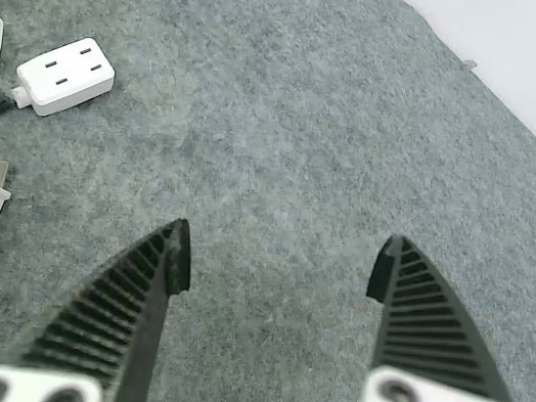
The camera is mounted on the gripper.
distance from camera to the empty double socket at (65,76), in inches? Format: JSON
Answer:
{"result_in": 10.3}
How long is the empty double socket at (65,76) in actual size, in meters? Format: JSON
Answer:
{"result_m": 0.050}
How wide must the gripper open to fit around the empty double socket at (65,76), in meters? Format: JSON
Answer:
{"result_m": 0.033}
